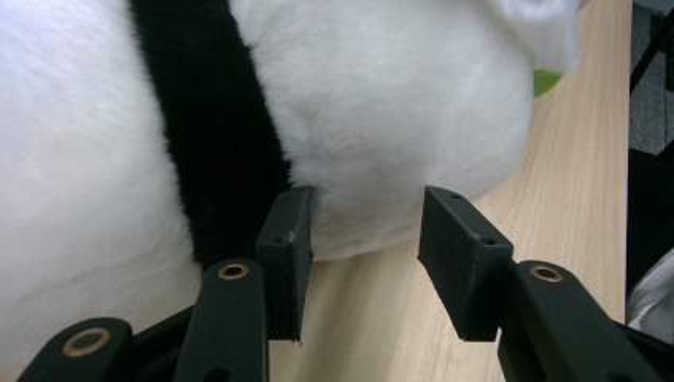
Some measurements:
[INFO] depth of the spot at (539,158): 8 inches
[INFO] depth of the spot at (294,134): 4 inches
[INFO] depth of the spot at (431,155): 5 inches
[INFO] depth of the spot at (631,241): 12 inches
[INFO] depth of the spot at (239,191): 4 inches
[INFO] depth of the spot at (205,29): 4 inches
